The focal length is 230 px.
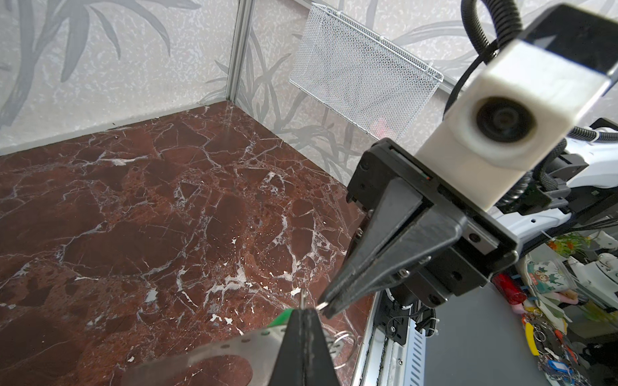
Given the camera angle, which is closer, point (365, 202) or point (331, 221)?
point (365, 202)

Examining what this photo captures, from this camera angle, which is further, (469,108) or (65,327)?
(65,327)

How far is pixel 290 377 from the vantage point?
0.202 feet

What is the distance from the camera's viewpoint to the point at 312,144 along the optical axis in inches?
32.29

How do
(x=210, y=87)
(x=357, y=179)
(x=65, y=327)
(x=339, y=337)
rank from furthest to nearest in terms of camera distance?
1. (x=210, y=87)
2. (x=339, y=337)
3. (x=65, y=327)
4. (x=357, y=179)

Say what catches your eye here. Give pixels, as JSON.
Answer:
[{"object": "keyring", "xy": [344, 342]}]

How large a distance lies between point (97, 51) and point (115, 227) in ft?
1.17

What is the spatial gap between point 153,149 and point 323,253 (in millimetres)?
468

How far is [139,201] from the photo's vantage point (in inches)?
17.11

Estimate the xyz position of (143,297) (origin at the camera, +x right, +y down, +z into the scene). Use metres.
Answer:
(-0.253, 0.150, 0.339)

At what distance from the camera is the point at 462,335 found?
53.5 cm

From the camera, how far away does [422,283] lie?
159mm

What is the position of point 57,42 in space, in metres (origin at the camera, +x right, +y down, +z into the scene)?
(-0.464, -0.260, 0.406)

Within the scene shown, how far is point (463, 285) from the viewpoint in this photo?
146 mm

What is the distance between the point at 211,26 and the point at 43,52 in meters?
0.39

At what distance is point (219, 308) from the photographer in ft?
1.22

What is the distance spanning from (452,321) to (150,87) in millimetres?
952

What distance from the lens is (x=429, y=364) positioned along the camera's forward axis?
456 millimetres
